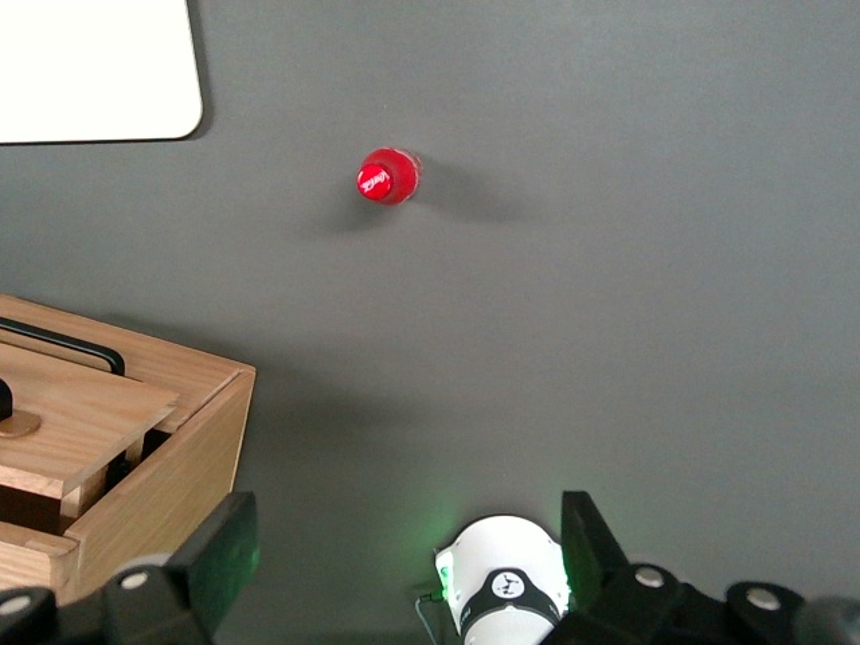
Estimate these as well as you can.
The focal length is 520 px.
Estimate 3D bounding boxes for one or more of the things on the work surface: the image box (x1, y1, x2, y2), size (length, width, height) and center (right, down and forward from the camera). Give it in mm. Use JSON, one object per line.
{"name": "red bottle", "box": [356, 148, 422, 206], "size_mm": [49, 47, 128], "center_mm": [-34, -142, 498]}

